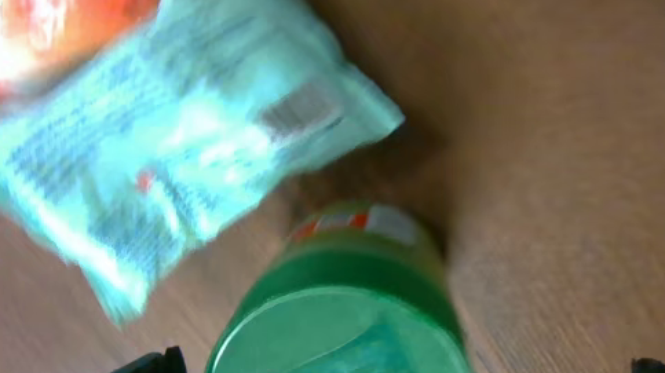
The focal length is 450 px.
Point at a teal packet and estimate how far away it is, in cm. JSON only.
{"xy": [165, 136], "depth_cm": 13.6}
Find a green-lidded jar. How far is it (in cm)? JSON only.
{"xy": [338, 365], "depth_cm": 10.2}
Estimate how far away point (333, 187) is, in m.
0.177
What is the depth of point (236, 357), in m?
0.102
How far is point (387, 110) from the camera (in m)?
0.154
